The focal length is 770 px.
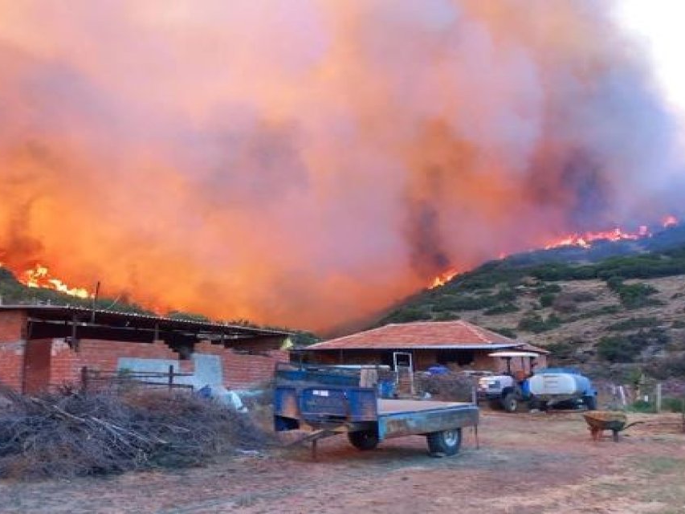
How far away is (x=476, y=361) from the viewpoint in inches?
1446

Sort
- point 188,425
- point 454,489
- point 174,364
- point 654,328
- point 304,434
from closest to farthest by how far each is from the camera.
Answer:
point 454,489
point 188,425
point 304,434
point 174,364
point 654,328

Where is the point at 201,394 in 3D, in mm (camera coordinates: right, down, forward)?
(-2894, 2820, 15610)

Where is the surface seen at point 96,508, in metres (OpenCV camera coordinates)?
(-2.80, 2.87, 8.66)

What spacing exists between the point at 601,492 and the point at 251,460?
5.56 m

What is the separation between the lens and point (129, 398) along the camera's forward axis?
42.6 feet

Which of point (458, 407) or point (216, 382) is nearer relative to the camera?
point (458, 407)

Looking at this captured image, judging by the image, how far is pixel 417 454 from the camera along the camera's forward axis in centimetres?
1420

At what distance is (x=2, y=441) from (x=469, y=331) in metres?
29.4

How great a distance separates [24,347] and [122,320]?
3.32 meters

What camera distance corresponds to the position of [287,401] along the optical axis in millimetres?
13503

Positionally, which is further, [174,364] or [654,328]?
[654,328]

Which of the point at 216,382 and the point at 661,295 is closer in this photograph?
the point at 216,382

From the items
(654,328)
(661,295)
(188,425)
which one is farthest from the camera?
(661,295)

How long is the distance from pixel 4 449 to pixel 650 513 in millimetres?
8639

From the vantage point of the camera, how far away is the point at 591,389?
2954cm

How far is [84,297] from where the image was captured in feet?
160

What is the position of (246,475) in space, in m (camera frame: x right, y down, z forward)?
(-1.42, 3.24, 11.36)

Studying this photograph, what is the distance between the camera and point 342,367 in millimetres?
25024

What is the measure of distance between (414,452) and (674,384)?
88.7 feet

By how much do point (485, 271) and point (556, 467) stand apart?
67811mm

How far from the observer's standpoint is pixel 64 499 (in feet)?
30.2

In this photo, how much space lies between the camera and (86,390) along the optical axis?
42.2 feet
